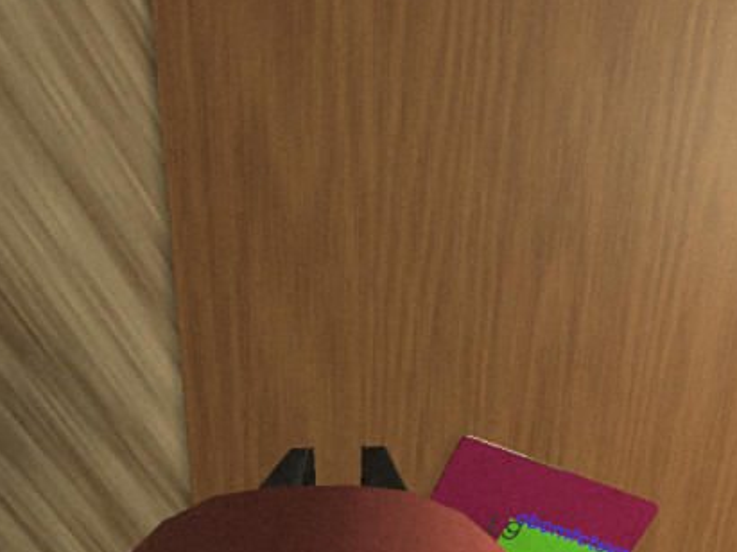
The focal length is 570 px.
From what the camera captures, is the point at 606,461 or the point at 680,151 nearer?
the point at 680,151

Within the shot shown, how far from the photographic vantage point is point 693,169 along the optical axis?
18.6 cm

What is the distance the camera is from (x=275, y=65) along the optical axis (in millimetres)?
175

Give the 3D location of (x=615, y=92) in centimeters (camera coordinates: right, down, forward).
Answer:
(7.7, -5.7, 17.8)

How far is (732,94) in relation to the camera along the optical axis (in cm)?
17.9

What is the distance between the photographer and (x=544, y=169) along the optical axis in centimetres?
18.5

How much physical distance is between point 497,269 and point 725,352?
90 mm

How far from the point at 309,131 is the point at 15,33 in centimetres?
9.2

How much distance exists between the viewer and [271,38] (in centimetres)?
17.3

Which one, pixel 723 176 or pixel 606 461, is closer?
pixel 723 176

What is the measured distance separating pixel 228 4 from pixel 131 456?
0.532 ft

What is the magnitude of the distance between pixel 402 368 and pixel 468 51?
0.353 feet

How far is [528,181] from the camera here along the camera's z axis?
0.610 feet

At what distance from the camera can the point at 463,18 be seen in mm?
172

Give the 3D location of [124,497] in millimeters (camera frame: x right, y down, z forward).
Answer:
(-94, 85, 221)

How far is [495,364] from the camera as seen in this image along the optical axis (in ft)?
0.673
